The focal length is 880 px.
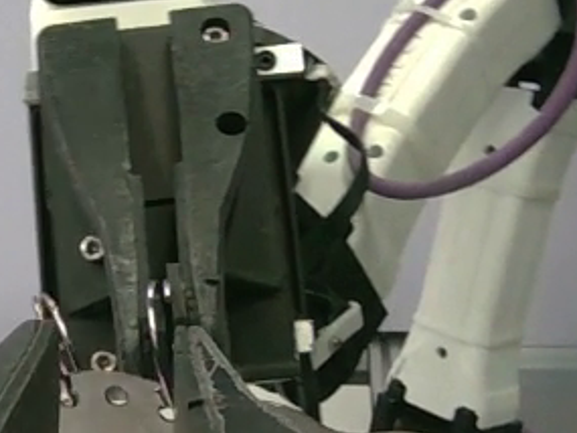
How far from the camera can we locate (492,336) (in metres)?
0.517

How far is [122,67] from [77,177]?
4.2 centimetres

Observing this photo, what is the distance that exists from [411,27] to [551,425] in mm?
456

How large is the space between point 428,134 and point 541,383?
48.0 cm

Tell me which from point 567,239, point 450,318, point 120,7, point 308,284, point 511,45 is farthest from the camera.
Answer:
point 567,239

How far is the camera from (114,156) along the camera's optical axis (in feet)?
0.670

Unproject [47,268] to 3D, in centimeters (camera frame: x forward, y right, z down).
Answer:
(22.6, -6.4, 1.4)

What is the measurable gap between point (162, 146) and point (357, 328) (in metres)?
0.161

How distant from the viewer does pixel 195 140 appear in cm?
20.9

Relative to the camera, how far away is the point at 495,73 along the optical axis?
436mm

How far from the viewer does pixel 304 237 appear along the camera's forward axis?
0.348m

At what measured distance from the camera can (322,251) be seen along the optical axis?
355mm

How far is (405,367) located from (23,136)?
0.461 meters

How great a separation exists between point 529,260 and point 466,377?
7.6 cm

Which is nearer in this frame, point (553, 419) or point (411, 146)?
point (411, 146)

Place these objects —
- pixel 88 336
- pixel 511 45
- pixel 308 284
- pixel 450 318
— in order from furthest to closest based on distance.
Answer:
1. pixel 450 318
2. pixel 511 45
3. pixel 308 284
4. pixel 88 336

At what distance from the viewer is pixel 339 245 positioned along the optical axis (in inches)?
14.49

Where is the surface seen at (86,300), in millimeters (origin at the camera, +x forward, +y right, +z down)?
(210, -50, 21)

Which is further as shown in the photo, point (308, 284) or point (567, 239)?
point (567, 239)

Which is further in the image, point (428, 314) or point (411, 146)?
point (428, 314)

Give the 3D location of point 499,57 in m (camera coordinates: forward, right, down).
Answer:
(0.436, 0.097, -0.075)

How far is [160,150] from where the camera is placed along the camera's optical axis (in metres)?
0.238

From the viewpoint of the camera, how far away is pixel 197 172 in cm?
20.0
